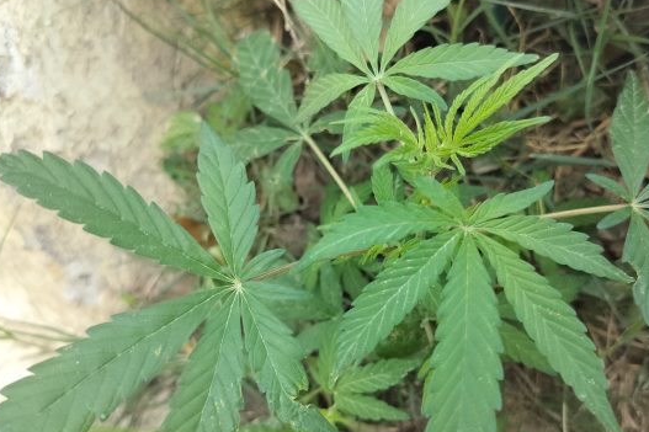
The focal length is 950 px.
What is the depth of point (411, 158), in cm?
37.1
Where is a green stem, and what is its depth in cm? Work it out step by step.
Position in the image: (585, 211)
Edge pixels: (540, 217), (627, 206)
Size in pixels = sqrt((627 - 540)^2 + (217 - 206)^2) = 88 px
Real size: about 3.6 cm
Distance from the camera = focal length * real size / size in pixels = 950 * 3.6 / 88 = 38.9 cm
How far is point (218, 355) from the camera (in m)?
0.358
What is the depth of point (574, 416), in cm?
48.1
